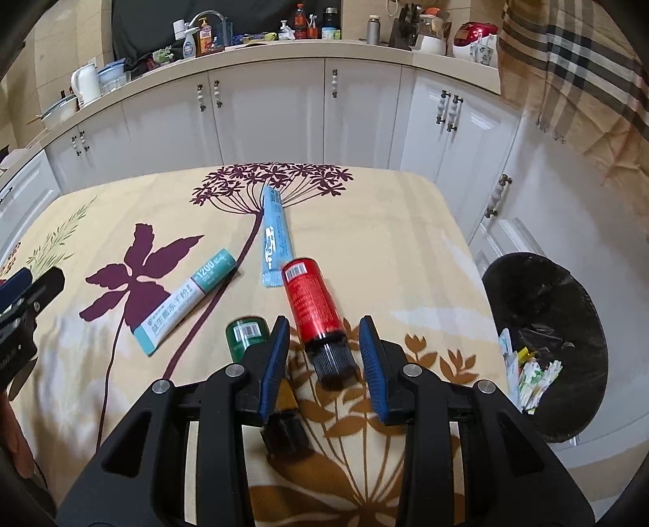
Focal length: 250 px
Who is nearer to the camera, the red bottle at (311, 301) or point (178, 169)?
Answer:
the red bottle at (311, 301)
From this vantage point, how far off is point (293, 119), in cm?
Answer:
86.8 centimeters
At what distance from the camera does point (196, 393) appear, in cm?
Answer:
6.8 centimeters
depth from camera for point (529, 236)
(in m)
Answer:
0.385 meters
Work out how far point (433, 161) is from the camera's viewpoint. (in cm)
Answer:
75.8 centimeters
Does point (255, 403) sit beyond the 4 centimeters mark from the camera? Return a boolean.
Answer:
true
